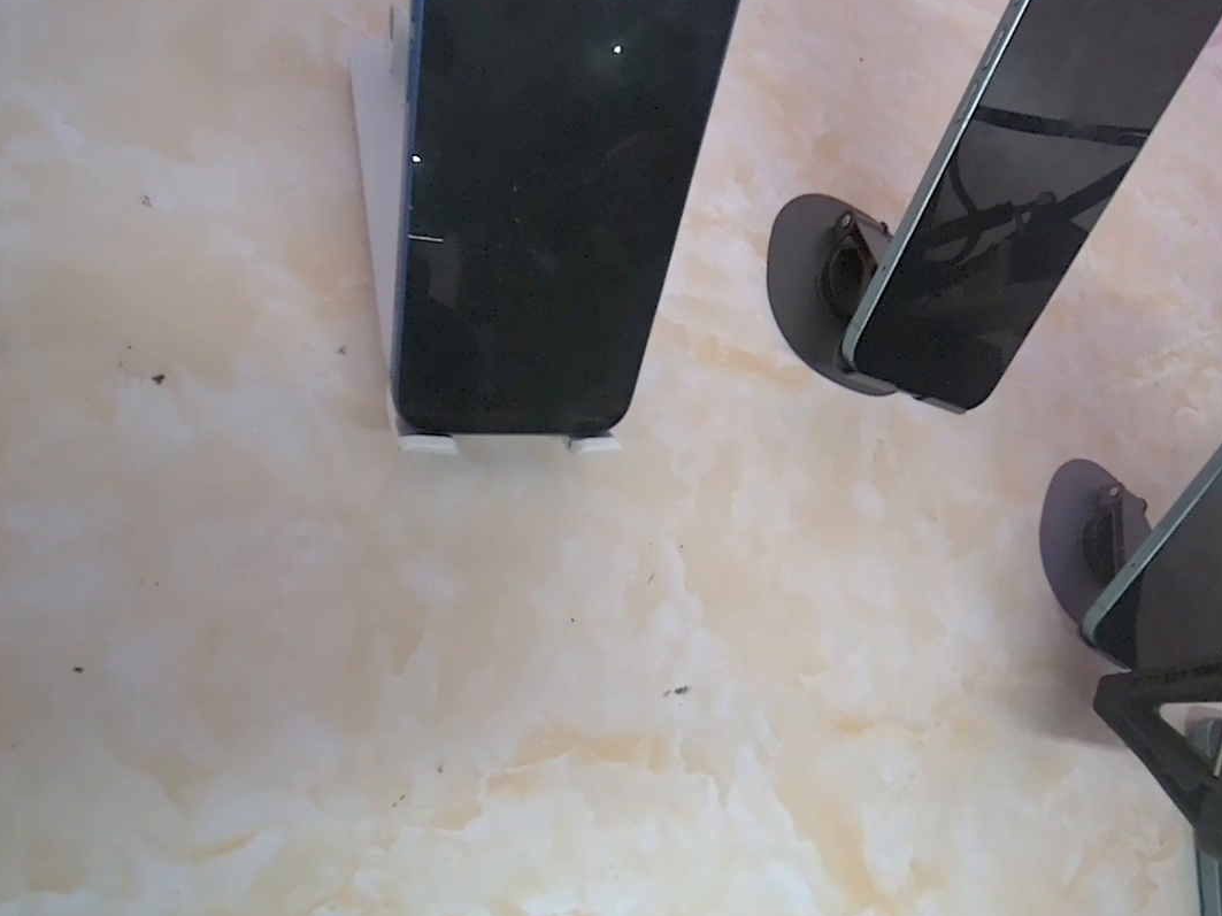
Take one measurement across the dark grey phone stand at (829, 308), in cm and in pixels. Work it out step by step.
Real size ≈ 8.0 cm
Endpoints: (826, 195), (832, 380)
Size in the image = √((832 − 826)² + (380 − 195)²) = 185 px
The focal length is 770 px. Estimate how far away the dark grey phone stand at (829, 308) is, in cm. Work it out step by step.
Depth = focal length × real size / size in the image = 770 × 8.0 / 185 = 33.3 cm
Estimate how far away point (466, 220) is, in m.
0.184
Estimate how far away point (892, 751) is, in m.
0.291
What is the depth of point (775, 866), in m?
0.259
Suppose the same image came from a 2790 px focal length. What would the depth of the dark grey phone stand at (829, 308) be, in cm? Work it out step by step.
Depth = focal length × real size / size in the image = 2790 × 8.0 / 185 = 120.6 cm
